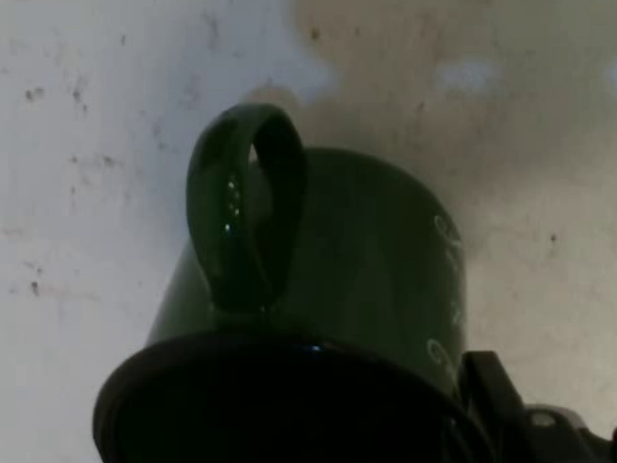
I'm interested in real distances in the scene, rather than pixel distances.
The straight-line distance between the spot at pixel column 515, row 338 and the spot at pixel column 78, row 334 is 6.1 inches.
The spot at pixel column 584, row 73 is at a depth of 8.7 inches.
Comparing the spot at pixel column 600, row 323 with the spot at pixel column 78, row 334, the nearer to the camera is the spot at pixel column 600, row 323.
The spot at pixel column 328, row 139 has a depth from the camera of 9.6 inches.
